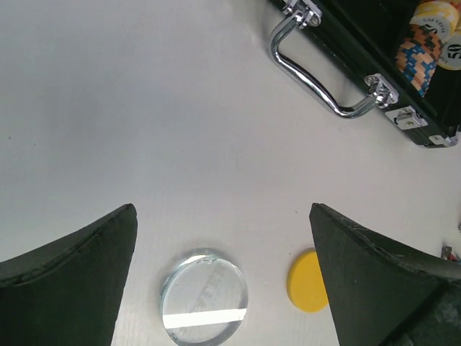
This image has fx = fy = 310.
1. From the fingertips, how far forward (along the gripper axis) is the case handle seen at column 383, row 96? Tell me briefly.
12.2 centimetres forward.
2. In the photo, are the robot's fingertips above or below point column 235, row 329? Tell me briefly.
In the photo, the robot's fingertips are above point column 235, row 329.
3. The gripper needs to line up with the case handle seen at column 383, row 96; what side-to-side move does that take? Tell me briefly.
Maybe 12.7 centimetres to the right.
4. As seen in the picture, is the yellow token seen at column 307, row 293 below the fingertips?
Yes.
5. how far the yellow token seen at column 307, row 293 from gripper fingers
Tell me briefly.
14.7 centimetres from the fingertips.
